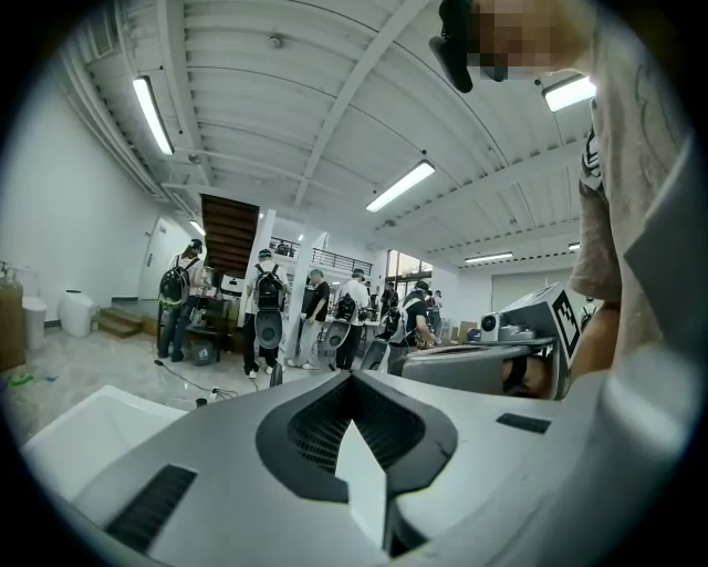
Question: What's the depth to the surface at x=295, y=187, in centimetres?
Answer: 250.3 cm or so.

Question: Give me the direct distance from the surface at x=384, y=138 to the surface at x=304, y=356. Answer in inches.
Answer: Looks like 120.0 in.

